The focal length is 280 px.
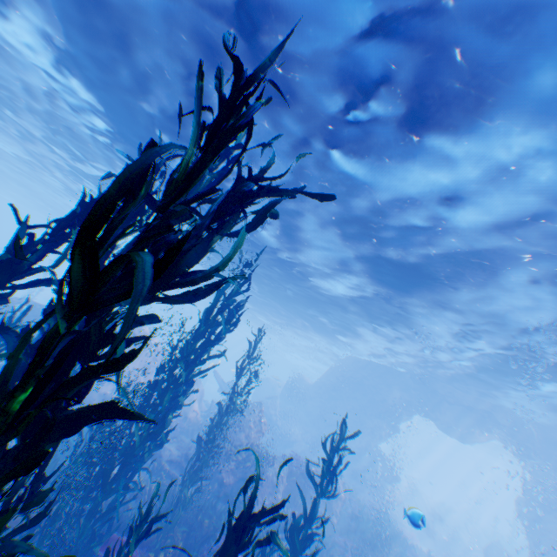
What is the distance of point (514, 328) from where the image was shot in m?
12.1

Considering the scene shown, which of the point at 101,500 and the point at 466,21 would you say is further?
the point at 101,500

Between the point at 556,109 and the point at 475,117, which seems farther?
the point at 475,117

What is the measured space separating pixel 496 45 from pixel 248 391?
1025 cm

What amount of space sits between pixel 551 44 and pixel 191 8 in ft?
24.3

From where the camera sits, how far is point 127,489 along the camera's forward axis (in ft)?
19.7

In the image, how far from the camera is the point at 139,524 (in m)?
4.23

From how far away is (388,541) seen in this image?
15.7 meters

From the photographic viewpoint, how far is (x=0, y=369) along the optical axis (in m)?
10.8

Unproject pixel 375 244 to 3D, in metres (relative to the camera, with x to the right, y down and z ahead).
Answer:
(4.02, -1.39, 11.55)

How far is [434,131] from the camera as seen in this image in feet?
21.6

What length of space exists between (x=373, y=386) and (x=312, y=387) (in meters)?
6.96

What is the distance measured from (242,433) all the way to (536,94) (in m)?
16.3

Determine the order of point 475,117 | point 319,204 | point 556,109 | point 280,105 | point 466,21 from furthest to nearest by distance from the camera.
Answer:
point 319,204, point 280,105, point 475,117, point 556,109, point 466,21

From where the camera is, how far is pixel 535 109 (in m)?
5.36

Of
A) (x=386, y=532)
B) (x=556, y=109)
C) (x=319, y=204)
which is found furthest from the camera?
(x=386, y=532)

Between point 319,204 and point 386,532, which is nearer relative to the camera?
point 319,204

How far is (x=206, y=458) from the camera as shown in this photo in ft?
27.9

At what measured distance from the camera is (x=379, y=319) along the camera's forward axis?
18625 mm

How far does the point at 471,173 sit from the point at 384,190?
2.34m

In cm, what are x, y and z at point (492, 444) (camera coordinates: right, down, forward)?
(3062, 2376, 3991)

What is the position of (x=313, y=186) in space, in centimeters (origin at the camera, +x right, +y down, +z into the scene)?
(129, -337, 1022)

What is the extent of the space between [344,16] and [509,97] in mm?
3581
